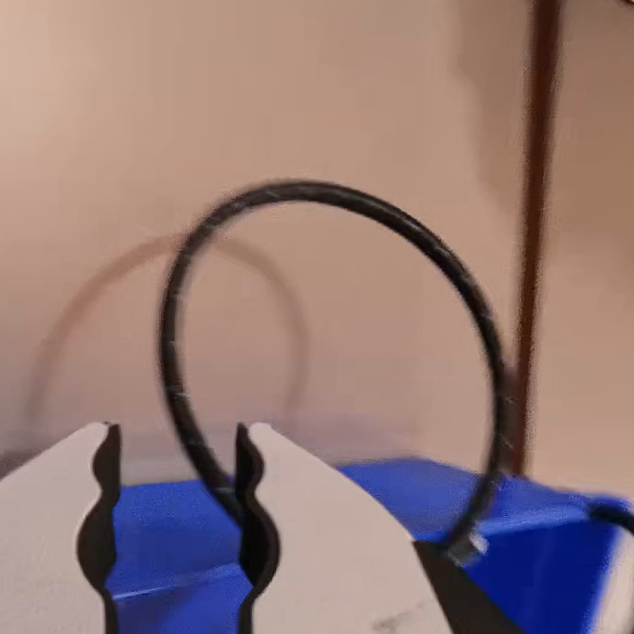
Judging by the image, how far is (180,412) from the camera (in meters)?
0.175

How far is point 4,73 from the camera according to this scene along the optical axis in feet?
0.662

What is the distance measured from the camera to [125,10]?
0.227 m

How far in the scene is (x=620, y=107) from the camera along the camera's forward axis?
0.415 metres

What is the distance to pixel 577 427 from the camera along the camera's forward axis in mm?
451

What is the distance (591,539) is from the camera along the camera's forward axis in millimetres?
288

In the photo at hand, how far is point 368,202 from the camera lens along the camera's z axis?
0.246 meters

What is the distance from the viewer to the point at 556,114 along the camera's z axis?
0.381 meters
